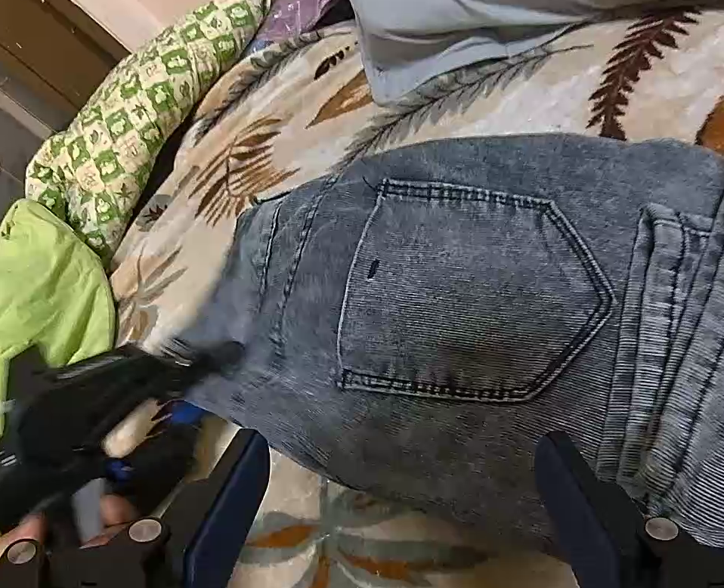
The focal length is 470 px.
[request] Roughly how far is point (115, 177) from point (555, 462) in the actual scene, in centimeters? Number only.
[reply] 66.1
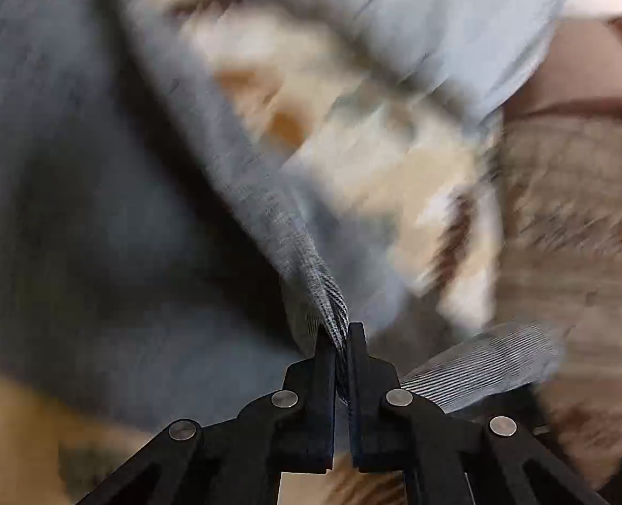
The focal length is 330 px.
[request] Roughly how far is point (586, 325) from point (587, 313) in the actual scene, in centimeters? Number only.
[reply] 1.4
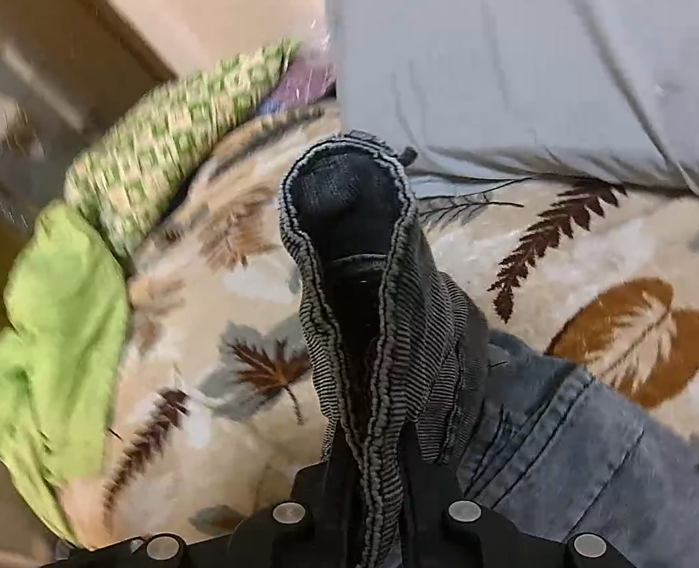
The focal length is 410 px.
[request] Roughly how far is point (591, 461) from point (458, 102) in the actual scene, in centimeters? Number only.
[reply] 32.1
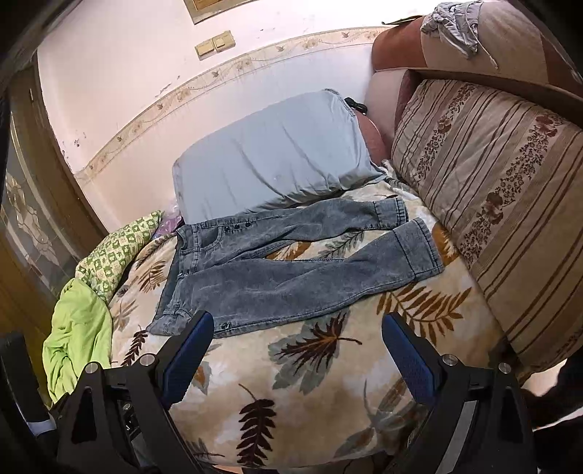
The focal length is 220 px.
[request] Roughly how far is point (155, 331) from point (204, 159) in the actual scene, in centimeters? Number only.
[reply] 57.9
